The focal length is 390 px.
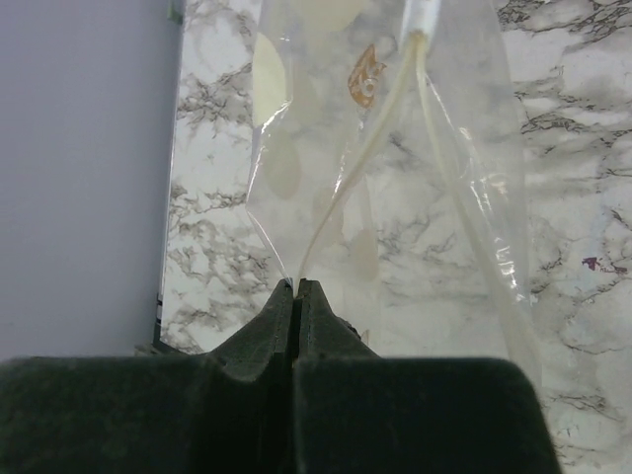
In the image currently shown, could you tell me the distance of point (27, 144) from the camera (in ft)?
1.544

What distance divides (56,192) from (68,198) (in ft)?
0.053

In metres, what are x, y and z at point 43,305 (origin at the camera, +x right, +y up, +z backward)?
(-0.364, -0.087, -0.506)

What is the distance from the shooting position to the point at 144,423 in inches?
1.17

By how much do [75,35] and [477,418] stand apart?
25.07 inches

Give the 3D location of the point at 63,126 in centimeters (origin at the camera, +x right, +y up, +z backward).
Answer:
(-33.3, 14.7, -49.9)

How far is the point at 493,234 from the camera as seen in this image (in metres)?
0.305

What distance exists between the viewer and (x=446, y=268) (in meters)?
0.327

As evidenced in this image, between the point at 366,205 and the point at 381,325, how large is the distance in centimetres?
11.4

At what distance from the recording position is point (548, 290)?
0.282 metres

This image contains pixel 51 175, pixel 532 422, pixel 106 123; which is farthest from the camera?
pixel 106 123

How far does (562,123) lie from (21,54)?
1.891ft

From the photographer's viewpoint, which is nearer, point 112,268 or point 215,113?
point 215,113

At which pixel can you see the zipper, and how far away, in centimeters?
[367, 148], 37.2 centimeters

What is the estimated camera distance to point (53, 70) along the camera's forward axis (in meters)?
0.483

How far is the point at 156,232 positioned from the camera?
2.031 ft

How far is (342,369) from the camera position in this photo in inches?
1.28

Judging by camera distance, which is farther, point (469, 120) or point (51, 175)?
point (51, 175)
